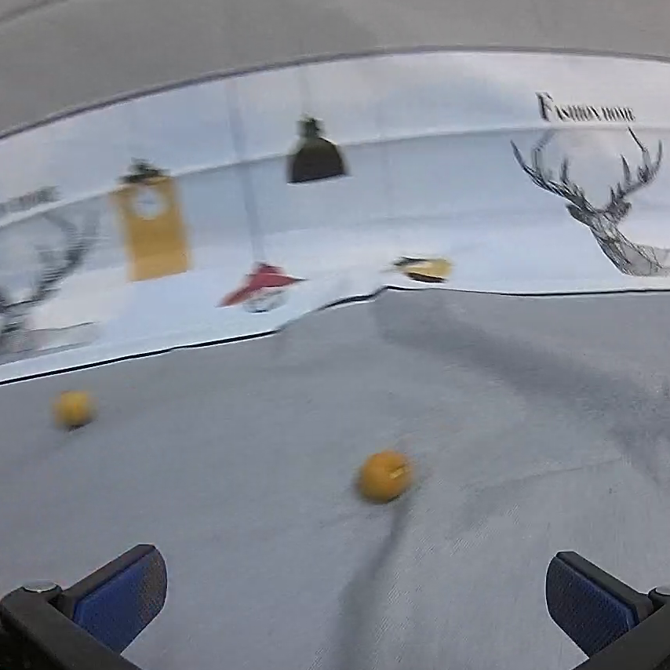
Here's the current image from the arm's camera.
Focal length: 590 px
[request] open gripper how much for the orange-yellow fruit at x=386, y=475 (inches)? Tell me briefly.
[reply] The span of the orange-yellow fruit at x=386, y=475 from edge to edge is 1.2 in.
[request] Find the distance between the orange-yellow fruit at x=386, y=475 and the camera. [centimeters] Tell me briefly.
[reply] Along the camera's viewing axis, the orange-yellow fruit at x=386, y=475 is 30.6 cm out.
